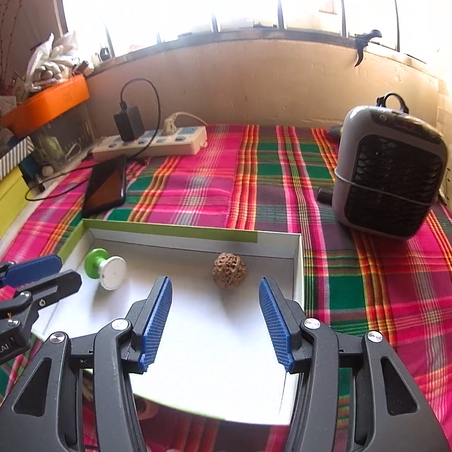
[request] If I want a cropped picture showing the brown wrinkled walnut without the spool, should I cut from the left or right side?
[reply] Left.
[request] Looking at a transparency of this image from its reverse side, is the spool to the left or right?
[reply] Right.
